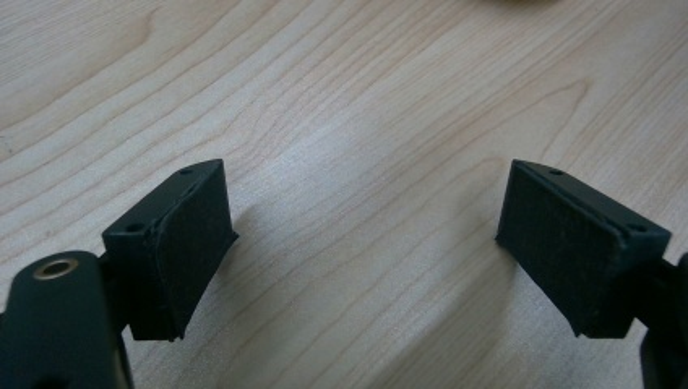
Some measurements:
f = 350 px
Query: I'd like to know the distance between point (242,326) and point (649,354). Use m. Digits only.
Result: 0.089
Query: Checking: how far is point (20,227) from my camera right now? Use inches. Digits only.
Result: 4.1
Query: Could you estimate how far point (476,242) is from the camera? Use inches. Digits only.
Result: 4.1
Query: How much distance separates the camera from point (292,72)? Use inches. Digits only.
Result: 5.1
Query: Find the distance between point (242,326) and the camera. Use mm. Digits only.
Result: 95
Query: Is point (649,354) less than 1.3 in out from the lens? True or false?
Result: False.
